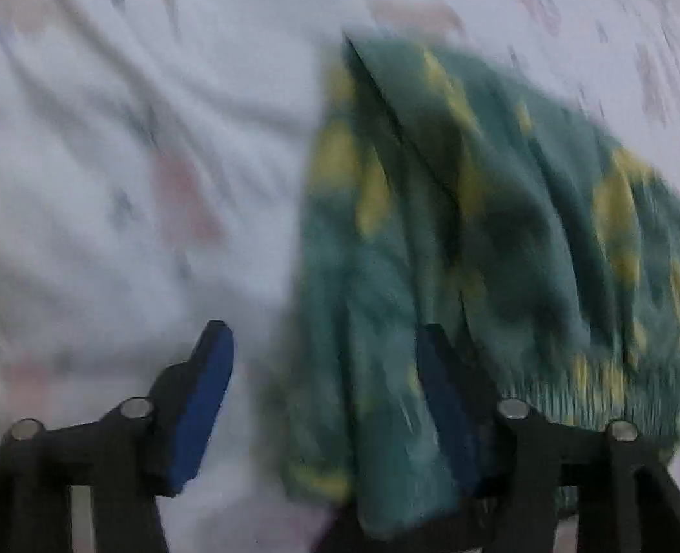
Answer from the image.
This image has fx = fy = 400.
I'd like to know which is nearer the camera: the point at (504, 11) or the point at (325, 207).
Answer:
point at (325, 207)
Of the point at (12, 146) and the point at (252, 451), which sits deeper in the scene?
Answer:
point at (252, 451)
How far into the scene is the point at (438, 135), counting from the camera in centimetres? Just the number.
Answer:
13.0
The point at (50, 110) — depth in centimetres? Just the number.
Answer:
9.6
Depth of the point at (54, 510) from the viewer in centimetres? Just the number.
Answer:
5.4
